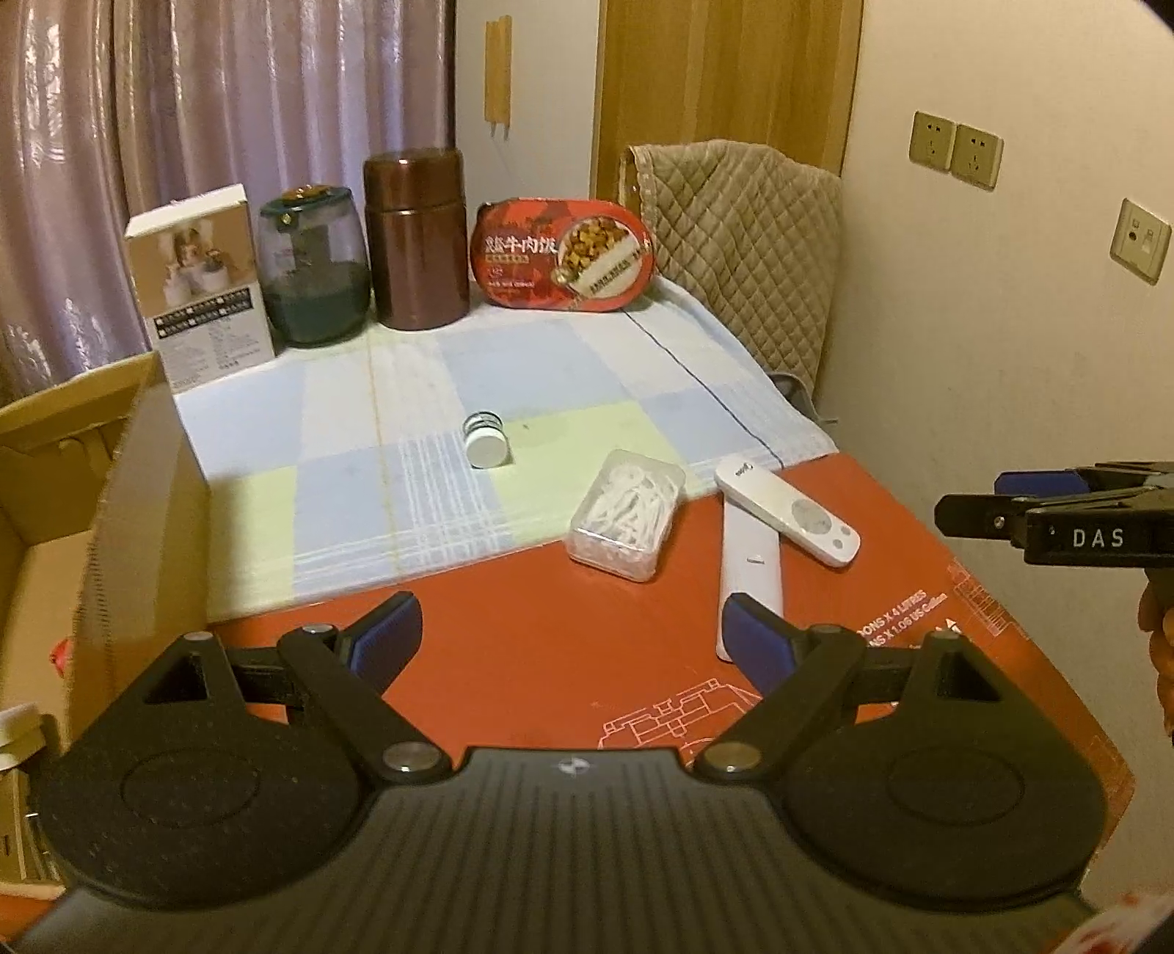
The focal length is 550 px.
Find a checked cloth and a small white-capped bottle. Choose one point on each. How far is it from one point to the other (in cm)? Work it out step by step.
Checked cloth: pixel (367, 470), depth ≈ 39.9 cm
Small white-capped bottle: pixel (486, 441), depth ≈ 39.7 cm
Difference across the image ≈ 9.6 cm
Depth difference = 39.9 - 39.7 = 0.2 cm
Total distance = √(difference across the image² + depth difference²) = √(9.6² + 0.2²) = 9.6 cm
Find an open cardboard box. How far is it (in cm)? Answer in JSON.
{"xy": [111, 500], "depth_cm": 18.2}
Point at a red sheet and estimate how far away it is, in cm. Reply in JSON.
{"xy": [514, 661], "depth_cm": 28.7}
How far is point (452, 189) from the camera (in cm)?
51.7
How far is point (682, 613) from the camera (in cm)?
31.6
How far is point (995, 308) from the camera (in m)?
0.633
